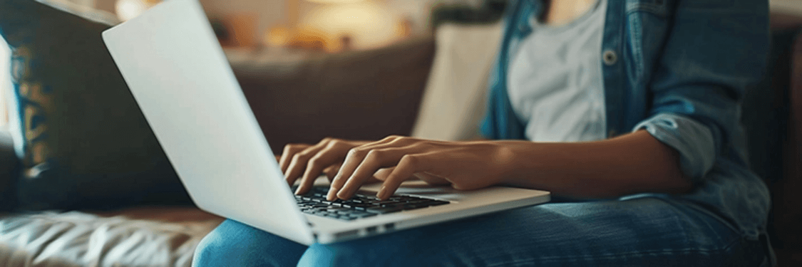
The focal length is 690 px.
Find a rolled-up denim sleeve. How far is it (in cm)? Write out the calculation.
Pixel: (684, 141)
Endpoints: (651, 117), (712, 164)
Apparent size = √((712 - 651)² + (164 - 117)²) = 77 px
Actual size ≈ 11.1 cm
Distance = focal length × actual size / apparent size = 690 × 11.1 / 77 = 99.5 cm
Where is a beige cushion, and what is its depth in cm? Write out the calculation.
Pixel: (458, 82)
Endpoints: (440, 139), (476, 25)
Apparent size = √((476 - 440)² + (139 - 25)²) = 120 px
Actual size ≈ 30.1 cm
Distance = focal length × actual size / apparent size = 690 × 30.1 / 120 = 173.1 cm
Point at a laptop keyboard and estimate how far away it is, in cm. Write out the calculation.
Pixel: (358, 204)
Endpoints: (296, 201), (448, 203)
Apparent size = √((448 - 296)² + (203 - 201)²) = 152 px
Actual size ≈ 17.0 cm
Distance = focal length × actual size / apparent size = 690 × 17.0 / 152 = 77.2 cm
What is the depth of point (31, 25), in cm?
122.5
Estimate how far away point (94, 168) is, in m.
1.246
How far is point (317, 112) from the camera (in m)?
1.654
